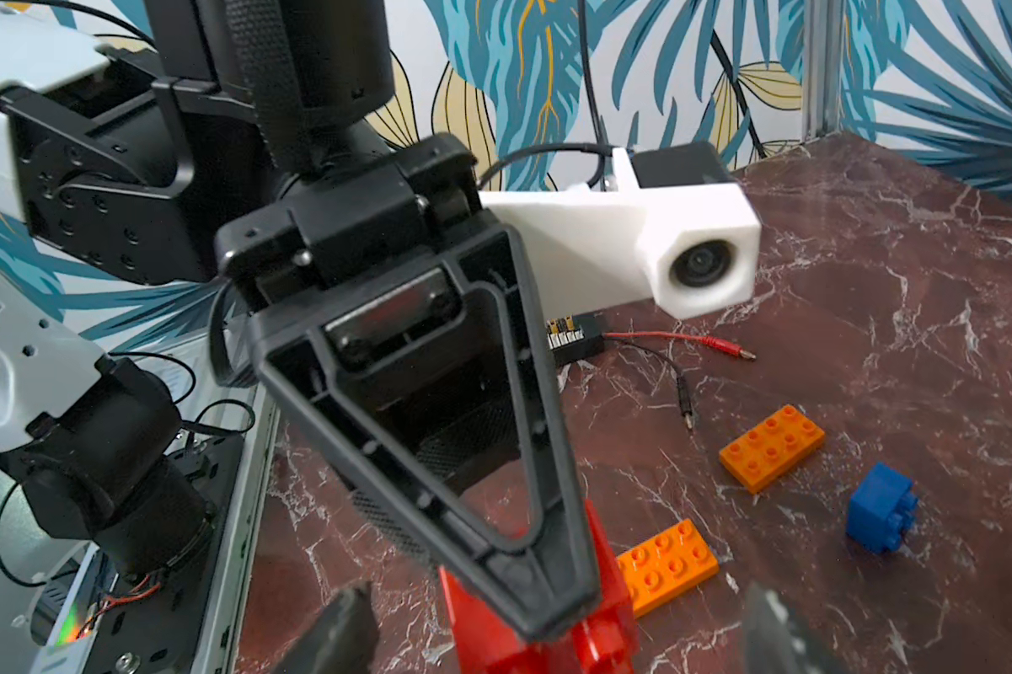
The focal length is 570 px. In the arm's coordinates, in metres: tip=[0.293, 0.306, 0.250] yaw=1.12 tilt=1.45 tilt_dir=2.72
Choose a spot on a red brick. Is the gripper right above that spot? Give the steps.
Red brick: pixel (542, 667)
Going straight down, the gripper lands at: (556, 613)
Offset right in the image ≈ -0.008 m
Offset up in the image ≈ 0.005 m (measured in the arm's xy plane; from this camera angle, the point appears below the landing spot)
Image right, in the arm's axes = (cos(yaw), sin(yaw)) = (cos(1.12), sin(1.12)) = (0.436, 0.900)
Image up, in the arm's axes = (-sin(yaw), cos(yaw)) = (-0.900, 0.436)
Move = offset right · image right + offset up · image up = -0.008 · (0.436, 0.900) + 0.005 · (-0.900, 0.436) = (-0.008, -0.005) m
Target = tip + move = (0.293, 0.306) + (-0.008, -0.005) = (0.285, 0.301) m
Distance to move = √((-0.008)² + (-0.005)²) = 0.009 m
Lined up (within 0.02 m)? 0.009 < 0.02, so yes
